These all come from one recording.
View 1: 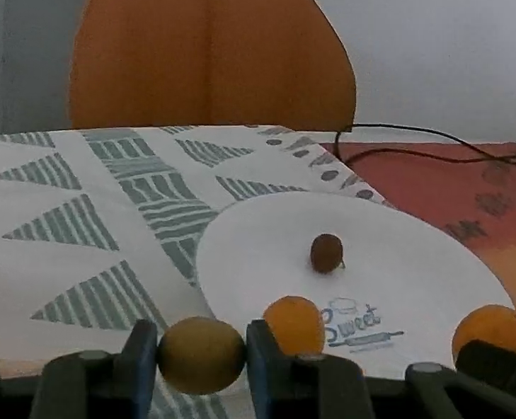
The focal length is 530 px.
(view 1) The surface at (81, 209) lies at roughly 370 mm from the camera.
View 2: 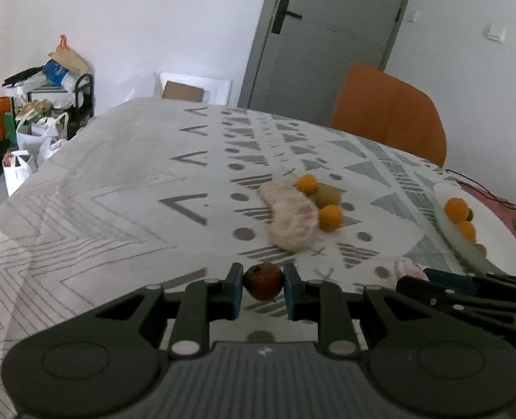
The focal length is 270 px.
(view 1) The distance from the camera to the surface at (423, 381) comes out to 96 mm.
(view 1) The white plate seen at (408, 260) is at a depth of 368 mm.
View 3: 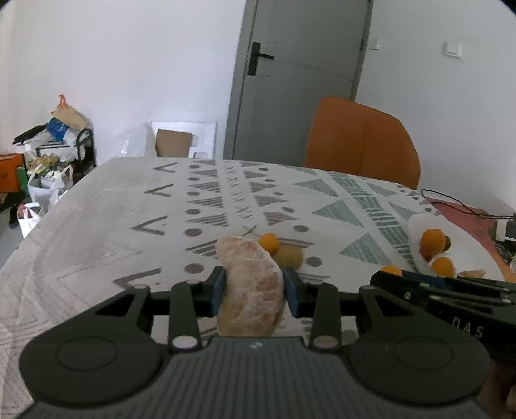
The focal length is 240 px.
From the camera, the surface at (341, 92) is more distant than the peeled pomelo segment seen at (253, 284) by 1368 mm.
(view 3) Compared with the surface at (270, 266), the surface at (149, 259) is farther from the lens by 78 mm.
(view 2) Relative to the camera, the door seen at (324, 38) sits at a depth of 1361 mm.
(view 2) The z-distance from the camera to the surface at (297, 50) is 1414 mm.
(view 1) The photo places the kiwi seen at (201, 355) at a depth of 132 mm.
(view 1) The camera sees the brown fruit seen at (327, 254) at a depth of 353 mm.
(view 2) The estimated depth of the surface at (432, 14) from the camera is 973 mm.
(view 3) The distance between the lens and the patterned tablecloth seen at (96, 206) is 268 mm.
